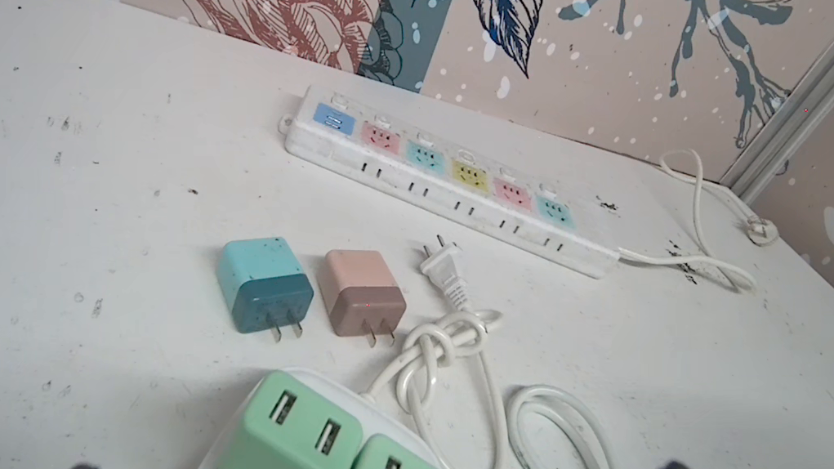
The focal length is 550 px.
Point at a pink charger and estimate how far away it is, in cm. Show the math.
Location: (363, 297)
Edge pixels: (325, 306), (396, 283)
Size in the image = √((396 - 325)² + (306 - 283)²) = 75 px
Actual size ≈ 4.4 cm
Distance = focal length × actual size / size in the image = 550 × 4.4 / 75 = 32.3 cm
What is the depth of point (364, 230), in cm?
41.5
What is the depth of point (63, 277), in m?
0.286
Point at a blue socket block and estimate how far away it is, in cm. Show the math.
Location: (265, 283)
Edge pixels: (250, 240), (279, 326)
Size in the image = √((279 - 250)² + (326 - 240)²) = 91 px
Actual size ≈ 4.9 cm
Distance = focal length × actual size / size in the image = 550 × 4.9 / 91 = 29.6 cm
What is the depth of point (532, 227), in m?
0.467
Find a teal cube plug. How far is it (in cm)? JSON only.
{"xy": [287, 461], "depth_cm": 18.1}
